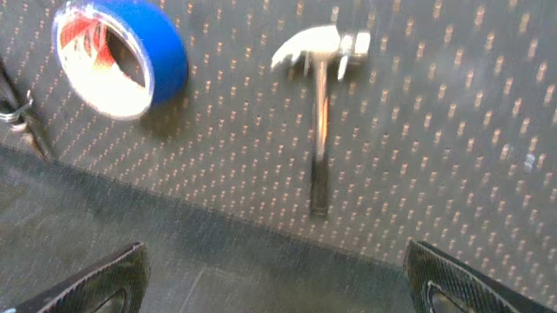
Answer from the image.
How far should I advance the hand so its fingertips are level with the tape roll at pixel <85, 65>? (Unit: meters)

0.186 meters

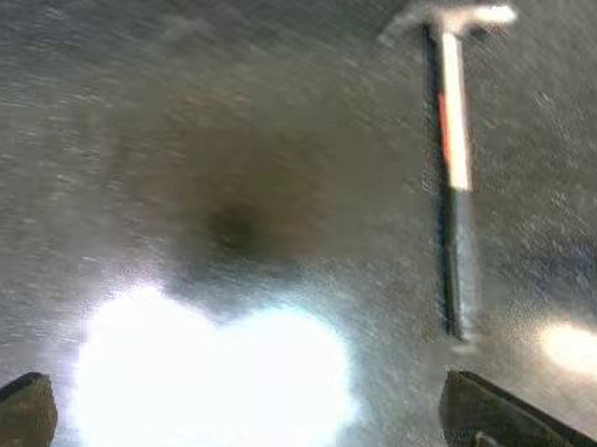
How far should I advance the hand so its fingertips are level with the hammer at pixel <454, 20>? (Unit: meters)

0.200 meters

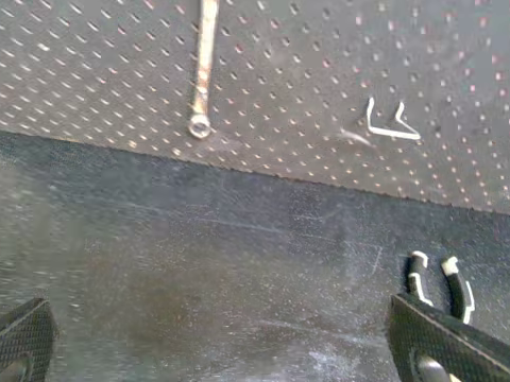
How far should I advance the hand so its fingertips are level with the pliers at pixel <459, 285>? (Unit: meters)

0.209 meters

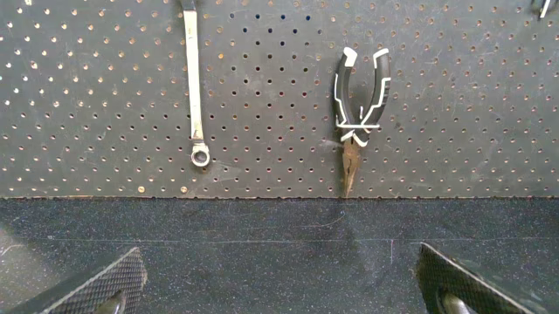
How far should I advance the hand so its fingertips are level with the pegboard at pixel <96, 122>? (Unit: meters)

0.218 meters

